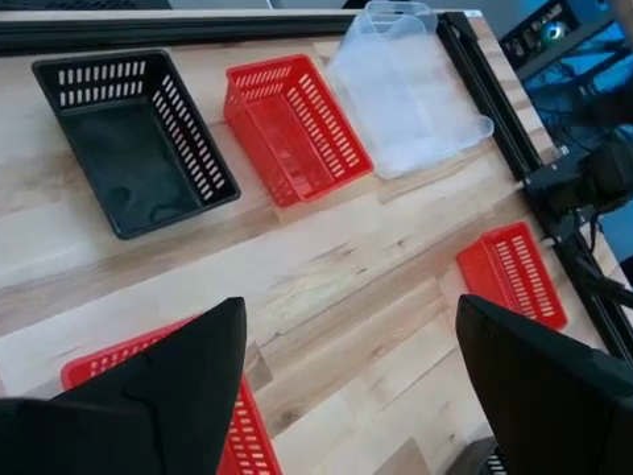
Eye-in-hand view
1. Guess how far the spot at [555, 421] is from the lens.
~2.7 inches.
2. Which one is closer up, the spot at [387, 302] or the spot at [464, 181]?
The spot at [387, 302].
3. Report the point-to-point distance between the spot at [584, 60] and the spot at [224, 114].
~121.2 inches.
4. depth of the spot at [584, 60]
~107.7 inches.
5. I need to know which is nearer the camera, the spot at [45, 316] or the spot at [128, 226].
The spot at [45, 316].
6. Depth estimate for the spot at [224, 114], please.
~18.3 inches.
